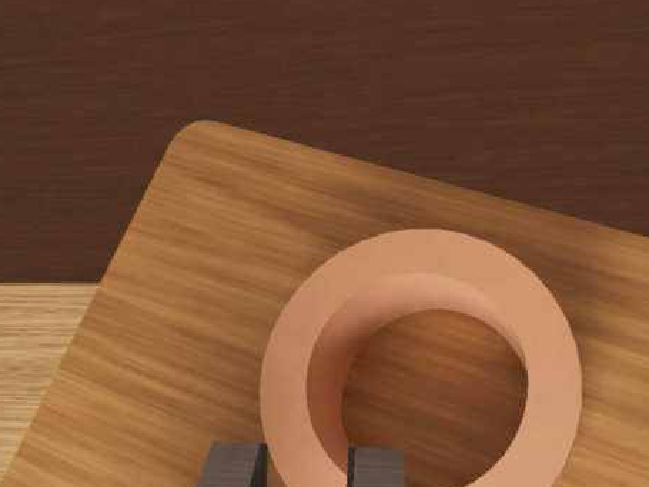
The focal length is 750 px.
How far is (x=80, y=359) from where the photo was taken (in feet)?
1.139

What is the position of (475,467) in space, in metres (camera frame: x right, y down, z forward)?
(0.057, 0.085, 0.283)

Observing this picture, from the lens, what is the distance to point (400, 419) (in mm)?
297

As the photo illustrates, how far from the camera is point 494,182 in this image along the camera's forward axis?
1162 mm

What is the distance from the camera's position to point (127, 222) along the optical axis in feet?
4.349

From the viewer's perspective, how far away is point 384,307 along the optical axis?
295mm

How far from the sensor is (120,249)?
362 millimetres

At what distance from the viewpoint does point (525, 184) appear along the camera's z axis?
3.760 ft

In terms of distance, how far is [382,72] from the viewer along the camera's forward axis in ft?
4.229

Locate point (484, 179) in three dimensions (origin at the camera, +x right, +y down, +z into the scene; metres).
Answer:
(0.251, -0.101, 1.169)

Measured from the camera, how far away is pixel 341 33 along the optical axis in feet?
4.400

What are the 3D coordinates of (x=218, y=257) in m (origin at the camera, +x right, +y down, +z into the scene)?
(-0.047, 0.006, 0.346)
